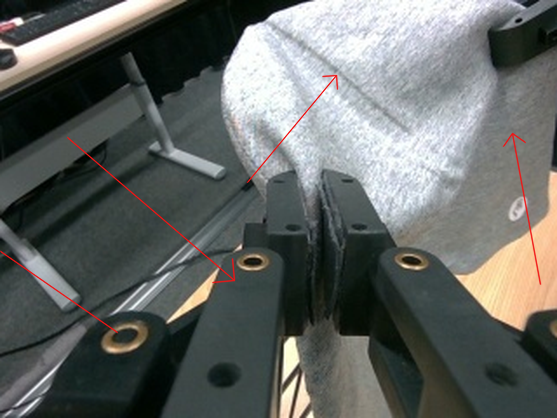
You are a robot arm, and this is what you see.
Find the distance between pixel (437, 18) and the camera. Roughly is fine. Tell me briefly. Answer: Roughly 17 centimeters from the viewpoint.
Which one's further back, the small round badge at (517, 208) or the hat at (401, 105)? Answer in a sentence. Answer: The small round badge lies farther out.
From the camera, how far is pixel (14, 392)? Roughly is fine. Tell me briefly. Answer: Roughly 112 centimeters.
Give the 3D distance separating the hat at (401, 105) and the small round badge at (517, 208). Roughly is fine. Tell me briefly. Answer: About 10 centimeters.
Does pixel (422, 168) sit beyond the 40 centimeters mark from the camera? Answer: no
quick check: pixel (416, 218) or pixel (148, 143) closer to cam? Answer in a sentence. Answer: It's pixel (416, 218).
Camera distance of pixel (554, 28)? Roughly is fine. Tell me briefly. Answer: About 16 centimeters from the camera.
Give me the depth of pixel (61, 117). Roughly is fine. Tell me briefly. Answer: Roughly 171 centimeters from the viewpoint.
